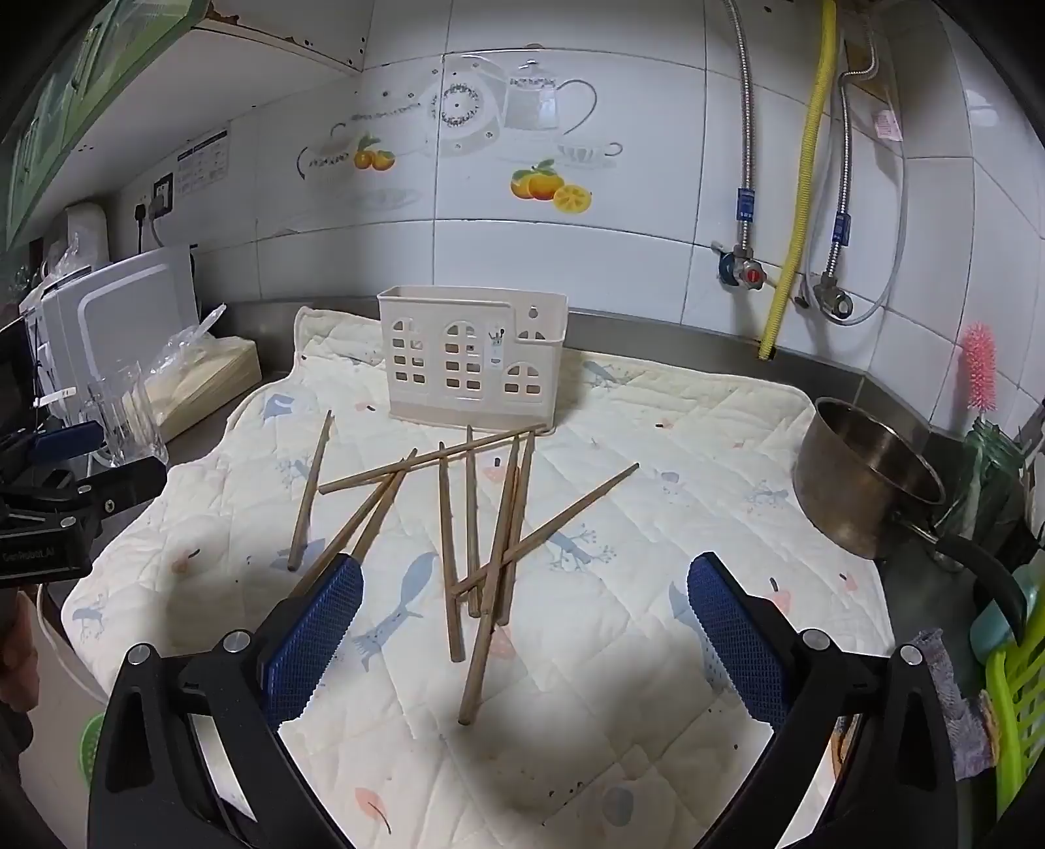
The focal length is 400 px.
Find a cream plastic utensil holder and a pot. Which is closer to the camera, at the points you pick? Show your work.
Cream plastic utensil holder: pixel (469, 354), depth ≈ 39.3 cm
Pot: pixel (865, 488), depth ≈ 25.4 cm
Depths: 25.4 < 39.3
Answer: pot
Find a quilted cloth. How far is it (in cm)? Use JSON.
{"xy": [611, 732], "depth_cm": 17.3}
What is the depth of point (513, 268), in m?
0.48
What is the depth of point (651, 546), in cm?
30.0
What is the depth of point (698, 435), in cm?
45.5
